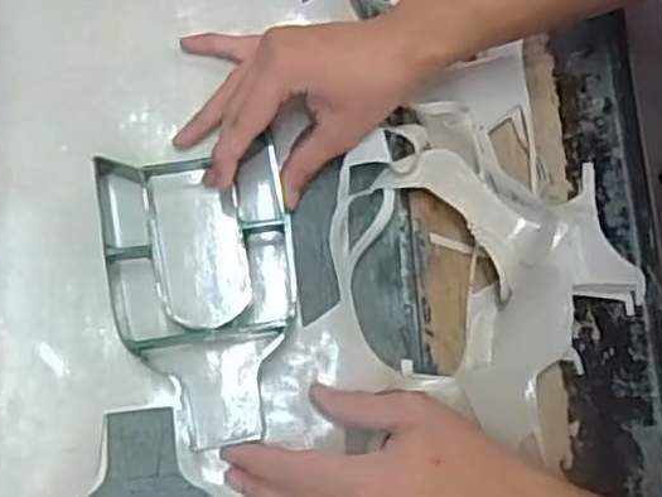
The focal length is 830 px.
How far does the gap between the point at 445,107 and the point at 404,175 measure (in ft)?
0.16

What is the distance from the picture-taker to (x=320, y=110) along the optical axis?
49.7cm

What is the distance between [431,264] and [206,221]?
0.483 ft

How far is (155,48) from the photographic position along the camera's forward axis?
55.0cm

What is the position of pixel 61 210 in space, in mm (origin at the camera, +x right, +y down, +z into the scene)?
(-171, -24, 522)

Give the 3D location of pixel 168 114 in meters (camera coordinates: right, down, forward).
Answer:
(-0.107, -0.088, 0.542)

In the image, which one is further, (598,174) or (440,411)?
(598,174)

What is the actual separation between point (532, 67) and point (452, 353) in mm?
204

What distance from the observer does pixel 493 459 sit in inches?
17.57

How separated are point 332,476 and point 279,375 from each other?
3.60 inches

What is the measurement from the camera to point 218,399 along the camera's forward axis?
0.50 meters

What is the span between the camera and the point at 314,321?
51.5cm

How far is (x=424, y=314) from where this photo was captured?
1.733 ft

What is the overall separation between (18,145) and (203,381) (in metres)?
0.20

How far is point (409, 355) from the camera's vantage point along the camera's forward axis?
0.52m

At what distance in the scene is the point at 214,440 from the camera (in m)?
0.49

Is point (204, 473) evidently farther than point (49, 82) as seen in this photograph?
No

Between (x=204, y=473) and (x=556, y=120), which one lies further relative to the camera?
(x=556, y=120)

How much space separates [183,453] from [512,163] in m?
0.28

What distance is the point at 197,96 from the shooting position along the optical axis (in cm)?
54.5

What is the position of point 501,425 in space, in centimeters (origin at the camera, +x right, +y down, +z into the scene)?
(10.1, 10.5, 49.8)
